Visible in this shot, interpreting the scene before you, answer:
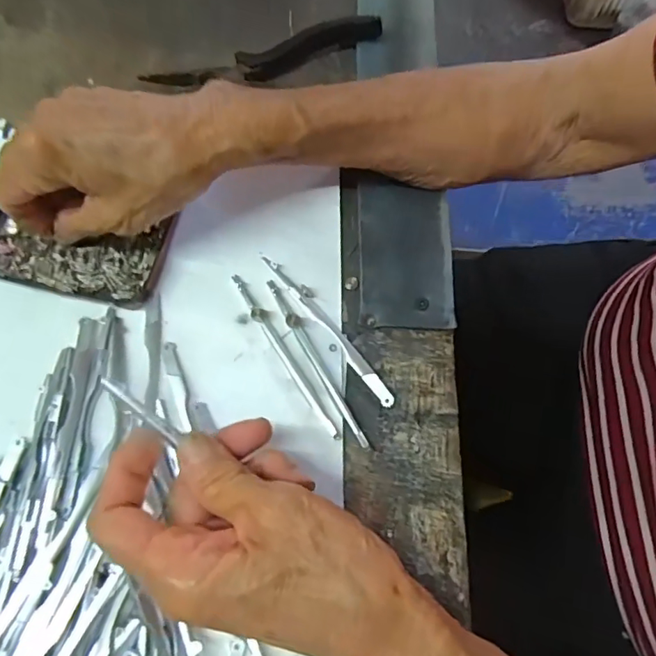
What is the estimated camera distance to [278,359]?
0.876ft

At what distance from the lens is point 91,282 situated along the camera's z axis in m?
0.278

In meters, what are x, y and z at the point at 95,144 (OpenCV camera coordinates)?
(-0.098, -0.077, 0.219)

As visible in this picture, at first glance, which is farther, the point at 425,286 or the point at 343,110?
the point at 425,286

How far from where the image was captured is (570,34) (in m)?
1.278

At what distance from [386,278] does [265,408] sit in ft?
0.306

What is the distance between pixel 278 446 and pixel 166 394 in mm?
62

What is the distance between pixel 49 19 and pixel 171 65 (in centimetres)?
9.5

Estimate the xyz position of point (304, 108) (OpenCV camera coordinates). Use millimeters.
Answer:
(-11, -102, 241)

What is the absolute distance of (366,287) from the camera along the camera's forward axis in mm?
277

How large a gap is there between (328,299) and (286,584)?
0.152 meters

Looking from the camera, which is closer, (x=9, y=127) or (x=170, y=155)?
(x=170, y=155)

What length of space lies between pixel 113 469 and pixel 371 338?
5.48 inches

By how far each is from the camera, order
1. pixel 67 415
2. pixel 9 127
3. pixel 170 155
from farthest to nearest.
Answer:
pixel 9 127, pixel 67 415, pixel 170 155

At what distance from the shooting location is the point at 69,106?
0.227 meters

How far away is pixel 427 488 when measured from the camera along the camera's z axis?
24.8 cm

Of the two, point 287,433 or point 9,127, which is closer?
point 287,433

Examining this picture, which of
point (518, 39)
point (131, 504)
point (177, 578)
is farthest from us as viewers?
point (518, 39)

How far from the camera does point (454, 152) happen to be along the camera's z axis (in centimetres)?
27.7

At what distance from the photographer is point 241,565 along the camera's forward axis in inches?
6.34

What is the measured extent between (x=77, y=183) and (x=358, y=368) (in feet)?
0.504

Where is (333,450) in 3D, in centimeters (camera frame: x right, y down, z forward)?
(0.3, 5.9, 25.0)

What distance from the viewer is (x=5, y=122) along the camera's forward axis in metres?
0.314
